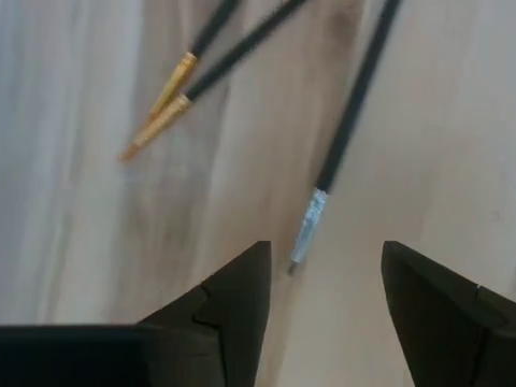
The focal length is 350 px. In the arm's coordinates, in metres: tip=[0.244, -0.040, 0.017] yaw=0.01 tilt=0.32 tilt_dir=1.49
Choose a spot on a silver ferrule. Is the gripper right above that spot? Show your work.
Silver ferrule: pixel (309, 224)
Where the gripper would land: (325, 241)
Offset right in the image ≈ -0.006 m
Offset up in the image ≈ 0.007 m
Image right, in the arm's axes = (cos(yaw), sin(yaw)) = (cos(0.01), sin(0.01)) = (1.000, 0.010)
Image up, in the arm's axes = (-sin(yaw), cos(yaw)) = (-0.010, 1.000)
Move = offset right × image right + offset up × image up = -0.006 × (1.000, 0.010) + 0.007 × (-0.010, 1.000) = (-0.006, 0.007) m
Goal = tip + move = (0.244, -0.040) + (-0.006, 0.007) = (0.238, -0.033) m
Length of the move = √((-0.006)² + 0.007²) = 0.009 m
Lined up (within 0.02 m)? 0.009 < 0.02, so yes
